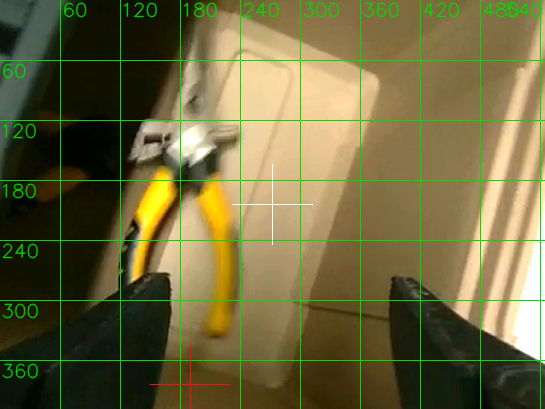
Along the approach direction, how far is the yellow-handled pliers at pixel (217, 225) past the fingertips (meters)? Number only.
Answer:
0.117
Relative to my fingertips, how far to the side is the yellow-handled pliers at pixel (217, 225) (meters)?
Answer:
left 0.039
